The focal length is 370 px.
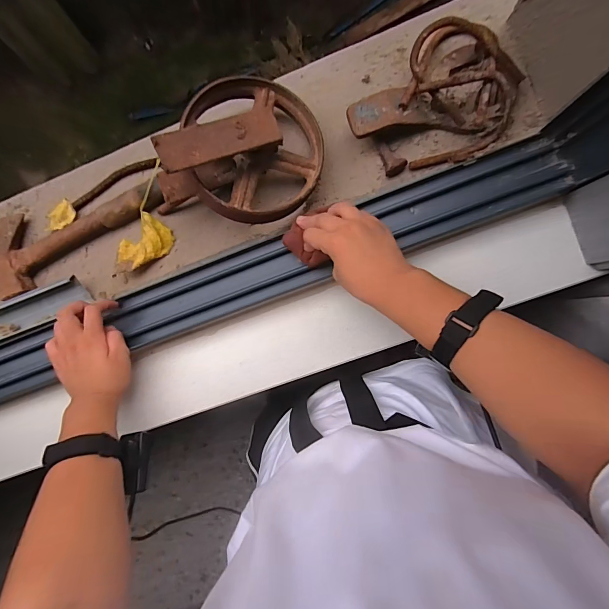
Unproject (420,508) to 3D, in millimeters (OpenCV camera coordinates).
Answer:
(74, 129, 235)

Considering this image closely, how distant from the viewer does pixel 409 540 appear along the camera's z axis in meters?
0.21

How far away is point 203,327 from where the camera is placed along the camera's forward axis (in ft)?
1.71

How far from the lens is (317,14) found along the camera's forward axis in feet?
6.08

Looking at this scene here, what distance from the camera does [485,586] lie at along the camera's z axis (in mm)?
173

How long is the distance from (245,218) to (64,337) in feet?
0.92

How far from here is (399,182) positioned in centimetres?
50.3

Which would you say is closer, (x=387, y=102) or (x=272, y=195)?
(x=387, y=102)

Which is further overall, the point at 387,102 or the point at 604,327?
the point at 604,327

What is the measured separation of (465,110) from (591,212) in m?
0.20

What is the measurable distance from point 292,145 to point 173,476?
1443 millimetres

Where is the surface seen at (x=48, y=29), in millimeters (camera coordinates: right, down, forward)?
(-1265, -1359, 1843)

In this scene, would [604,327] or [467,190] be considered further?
[604,327]

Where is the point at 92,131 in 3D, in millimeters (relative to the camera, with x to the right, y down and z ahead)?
(-1237, -1012, 2177)

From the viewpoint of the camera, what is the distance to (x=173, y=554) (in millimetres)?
1528

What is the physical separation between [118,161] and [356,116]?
1.176 ft

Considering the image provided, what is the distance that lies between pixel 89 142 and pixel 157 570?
7.321 ft

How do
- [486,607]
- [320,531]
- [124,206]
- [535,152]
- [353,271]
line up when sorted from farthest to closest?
[124,206]
[535,152]
[353,271]
[320,531]
[486,607]

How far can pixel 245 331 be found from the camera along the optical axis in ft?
1.68

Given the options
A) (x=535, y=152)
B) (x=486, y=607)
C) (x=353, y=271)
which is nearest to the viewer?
(x=486, y=607)

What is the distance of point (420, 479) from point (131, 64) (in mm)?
2465

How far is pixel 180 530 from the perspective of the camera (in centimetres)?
154.2

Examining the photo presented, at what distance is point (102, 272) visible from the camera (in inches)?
22.24
